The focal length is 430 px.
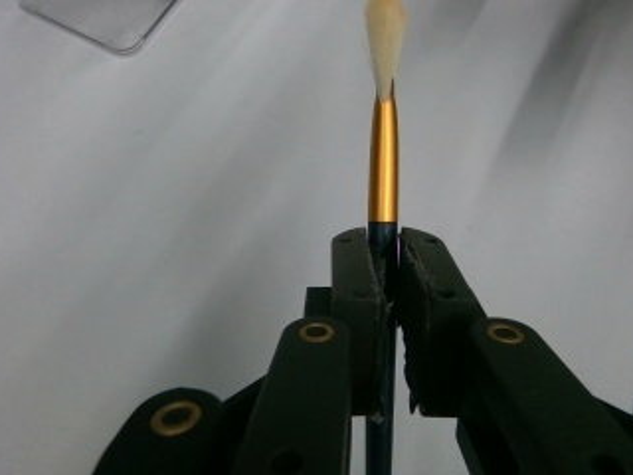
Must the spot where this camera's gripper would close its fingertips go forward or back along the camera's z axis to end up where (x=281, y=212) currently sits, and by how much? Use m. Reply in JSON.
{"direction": "forward", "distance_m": 0.070}

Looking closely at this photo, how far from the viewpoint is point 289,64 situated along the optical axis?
204mm

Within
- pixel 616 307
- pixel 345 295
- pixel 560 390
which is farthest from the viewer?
pixel 616 307

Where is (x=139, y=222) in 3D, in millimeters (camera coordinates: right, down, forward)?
(-71, -6, 178)

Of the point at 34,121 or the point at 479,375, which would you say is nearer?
the point at 479,375

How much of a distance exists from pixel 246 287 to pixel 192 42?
0.392 ft

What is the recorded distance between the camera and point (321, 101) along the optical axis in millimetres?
199

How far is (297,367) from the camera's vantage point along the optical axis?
0.204 feet

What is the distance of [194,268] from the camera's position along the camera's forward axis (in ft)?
0.572

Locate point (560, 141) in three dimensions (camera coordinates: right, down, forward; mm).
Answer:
(119, -47, 201)

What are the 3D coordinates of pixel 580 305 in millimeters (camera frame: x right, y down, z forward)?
(115, 30, 179)

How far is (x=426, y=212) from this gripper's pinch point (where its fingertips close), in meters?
0.082

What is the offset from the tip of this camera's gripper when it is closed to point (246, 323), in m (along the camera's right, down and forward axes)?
(-0.045, 0.026, 0.057)

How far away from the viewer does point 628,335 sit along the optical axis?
0.578 ft

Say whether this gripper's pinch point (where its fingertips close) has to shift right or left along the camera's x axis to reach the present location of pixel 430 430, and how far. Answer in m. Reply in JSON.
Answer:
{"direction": "right", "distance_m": 0.026}

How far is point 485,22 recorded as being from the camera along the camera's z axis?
0.717ft

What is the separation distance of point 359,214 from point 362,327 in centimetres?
11.3

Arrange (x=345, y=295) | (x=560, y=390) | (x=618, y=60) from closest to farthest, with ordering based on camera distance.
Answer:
(x=560, y=390) < (x=345, y=295) < (x=618, y=60)

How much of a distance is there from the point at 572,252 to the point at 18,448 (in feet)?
0.752

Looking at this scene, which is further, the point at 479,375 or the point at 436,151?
the point at 436,151

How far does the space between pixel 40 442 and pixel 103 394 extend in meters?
0.024

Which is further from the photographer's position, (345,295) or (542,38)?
(542,38)

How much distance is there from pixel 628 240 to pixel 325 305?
0.177 metres

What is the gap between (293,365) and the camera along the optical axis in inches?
2.46

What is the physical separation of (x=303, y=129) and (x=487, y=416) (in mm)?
154

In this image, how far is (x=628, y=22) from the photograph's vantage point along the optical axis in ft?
0.739

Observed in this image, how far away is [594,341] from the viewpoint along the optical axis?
0.573 ft
